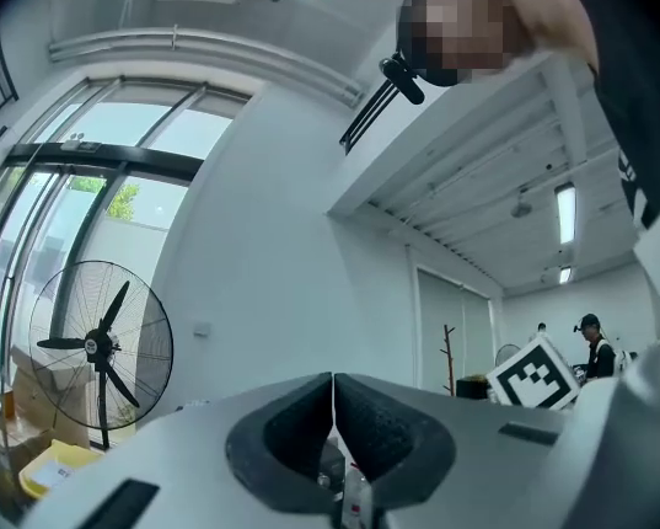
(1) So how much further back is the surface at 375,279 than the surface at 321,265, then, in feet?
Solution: by 0.9 feet
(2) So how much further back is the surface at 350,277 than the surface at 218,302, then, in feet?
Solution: by 2.0 feet
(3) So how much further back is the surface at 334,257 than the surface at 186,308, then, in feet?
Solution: by 2.3 feet
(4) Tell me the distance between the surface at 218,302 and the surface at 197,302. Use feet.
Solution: 0.5 feet
